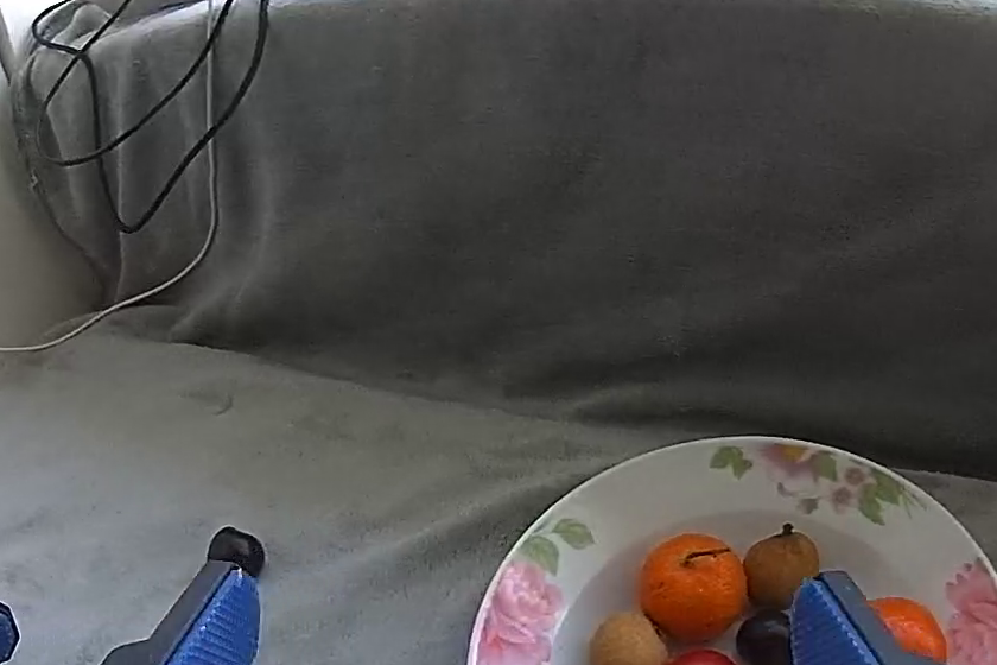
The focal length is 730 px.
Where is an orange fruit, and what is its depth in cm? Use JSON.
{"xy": [690, 577], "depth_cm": 22.6}
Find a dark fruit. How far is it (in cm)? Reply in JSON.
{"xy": [762, 641], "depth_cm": 21.7}
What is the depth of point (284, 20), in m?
0.29
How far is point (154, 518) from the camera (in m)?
0.32
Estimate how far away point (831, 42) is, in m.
0.21
